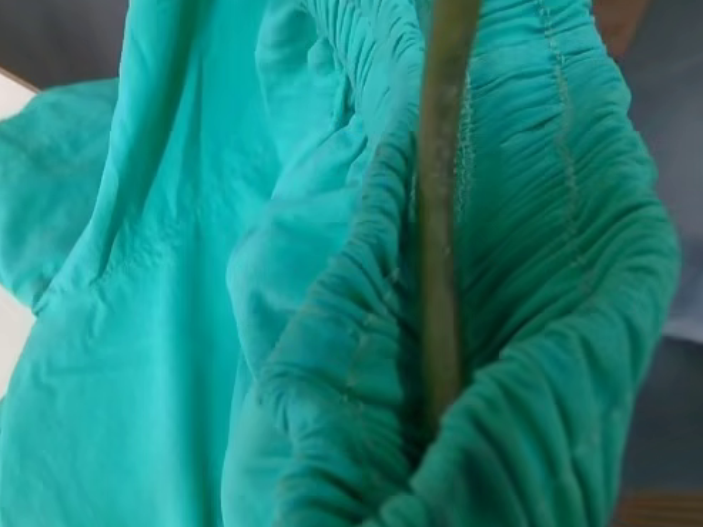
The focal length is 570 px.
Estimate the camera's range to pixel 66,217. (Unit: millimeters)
220 millimeters
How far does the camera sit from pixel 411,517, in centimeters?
6.2 centimeters
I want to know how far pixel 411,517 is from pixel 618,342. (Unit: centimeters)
3.6 centimeters
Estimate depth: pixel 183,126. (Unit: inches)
7.7 inches
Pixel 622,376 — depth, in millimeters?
72 millimeters
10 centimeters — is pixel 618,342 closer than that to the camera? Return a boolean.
True
